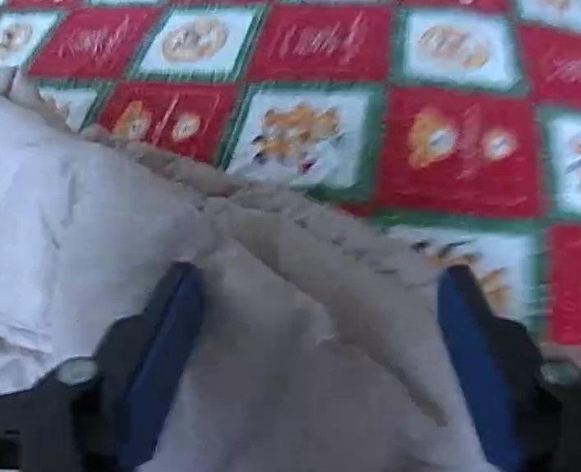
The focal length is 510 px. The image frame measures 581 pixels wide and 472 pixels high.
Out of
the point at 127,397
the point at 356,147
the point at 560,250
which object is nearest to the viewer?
the point at 127,397

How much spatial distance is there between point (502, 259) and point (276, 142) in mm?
143

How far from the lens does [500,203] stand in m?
0.255

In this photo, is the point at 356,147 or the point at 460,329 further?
the point at 356,147

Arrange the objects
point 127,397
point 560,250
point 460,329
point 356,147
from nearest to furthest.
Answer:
1. point 127,397
2. point 460,329
3. point 560,250
4. point 356,147

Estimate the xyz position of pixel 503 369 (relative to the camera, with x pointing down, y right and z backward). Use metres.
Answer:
(0.024, 0.035, -0.078)

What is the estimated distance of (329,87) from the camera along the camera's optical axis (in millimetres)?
312

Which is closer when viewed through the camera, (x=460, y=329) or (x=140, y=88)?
(x=460, y=329)

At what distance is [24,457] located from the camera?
0.059 meters

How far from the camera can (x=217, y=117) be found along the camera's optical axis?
0.309m

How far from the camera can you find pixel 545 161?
0.266 m

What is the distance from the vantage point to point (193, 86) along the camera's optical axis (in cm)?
32.7

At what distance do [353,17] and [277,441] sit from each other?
314 mm

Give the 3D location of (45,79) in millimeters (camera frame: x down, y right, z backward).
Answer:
(-115, -195, -352)

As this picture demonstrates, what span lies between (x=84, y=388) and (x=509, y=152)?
262mm

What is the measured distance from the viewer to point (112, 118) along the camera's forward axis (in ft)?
1.049

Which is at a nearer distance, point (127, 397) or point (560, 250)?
point (127, 397)

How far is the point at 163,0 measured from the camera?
39.2cm

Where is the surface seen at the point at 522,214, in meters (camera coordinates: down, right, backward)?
(-0.008, 0.123, -0.249)

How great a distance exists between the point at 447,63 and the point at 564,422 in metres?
0.294

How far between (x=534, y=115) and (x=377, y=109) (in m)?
0.101

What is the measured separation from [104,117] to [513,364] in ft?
1.018

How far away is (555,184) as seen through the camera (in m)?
0.257
